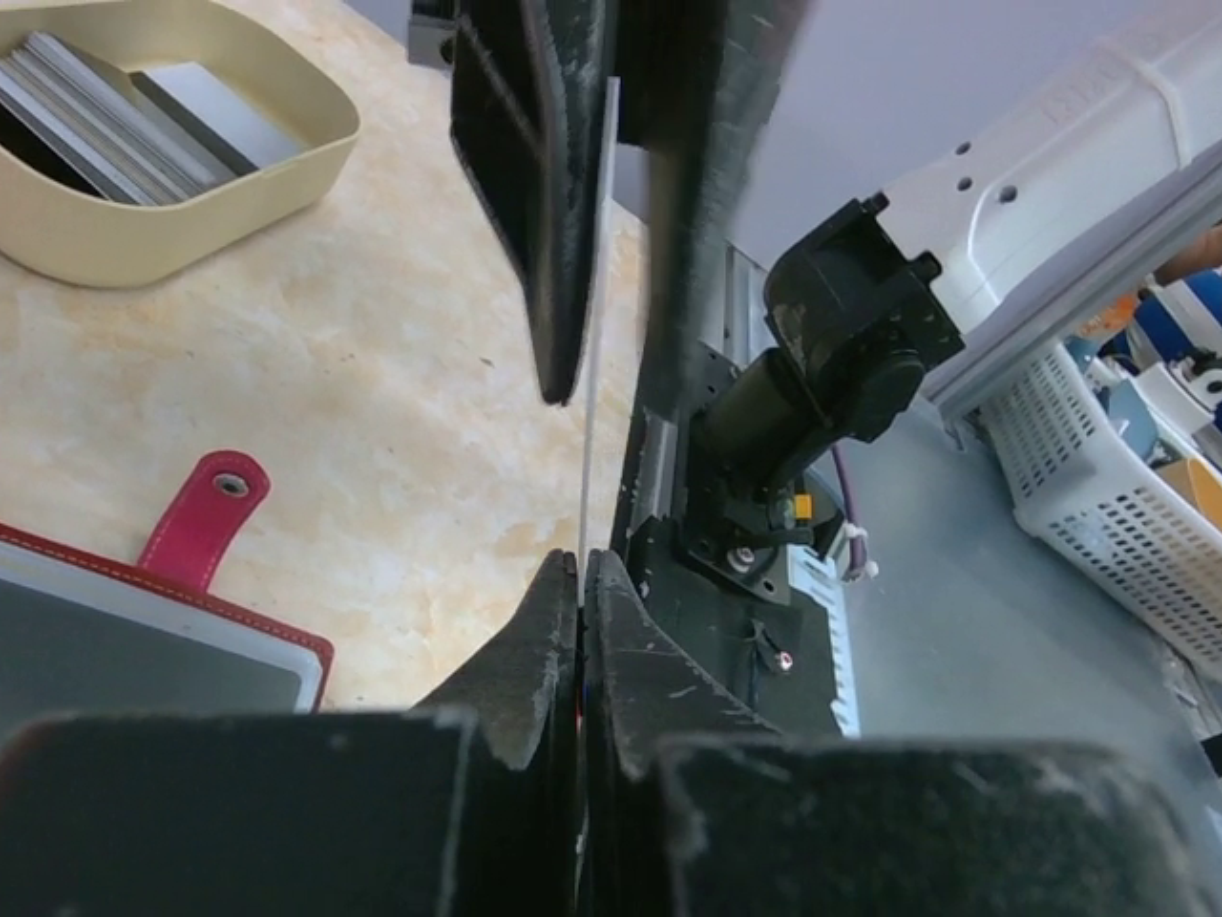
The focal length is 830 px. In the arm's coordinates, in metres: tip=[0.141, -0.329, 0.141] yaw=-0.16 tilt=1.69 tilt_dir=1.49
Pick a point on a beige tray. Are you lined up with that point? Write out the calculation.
Beige tray: pixel (86, 239)
Going straight down, the gripper lands at: (324, 837)
Offset right in the image: about -0.133 m
Offset up in the image: about 0.153 m
Image right, in the arm's axes = (cos(yaw), sin(yaw)) = (cos(-0.16), sin(-0.16)) = (0.987, -0.159)
Image up, in the arm's axes = (-sin(yaw), cos(yaw)) = (0.159, 0.987)
Move = offset right * image right + offset up * image up = -0.133 * (0.987, -0.159) + 0.153 * (0.159, 0.987) = (-0.107, 0.172) m
Target = tip + move = (0.141, -0.329) + (-0.107, 0.172) = (0.034, -0.157) m
Length of the move = sqrt((-0.107)^2 + 0.172^2) = 0.203 m
Lined up (within 0.02 m)? 0.203 >= 0.02, so no
